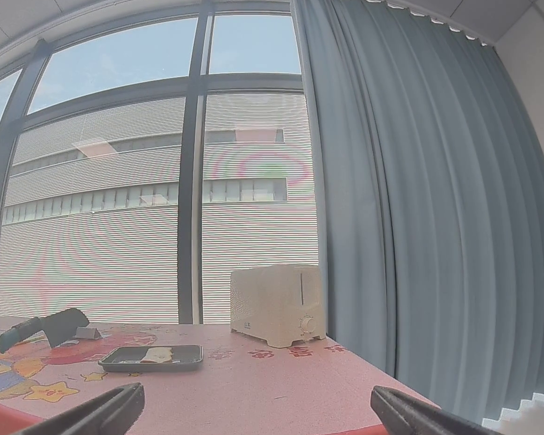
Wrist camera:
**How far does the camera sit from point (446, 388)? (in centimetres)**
84.4

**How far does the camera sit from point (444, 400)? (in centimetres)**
82.6

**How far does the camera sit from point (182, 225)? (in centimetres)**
104.2

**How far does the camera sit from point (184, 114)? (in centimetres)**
119.7

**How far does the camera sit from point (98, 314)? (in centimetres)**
96.6

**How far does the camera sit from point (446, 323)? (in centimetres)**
91.9

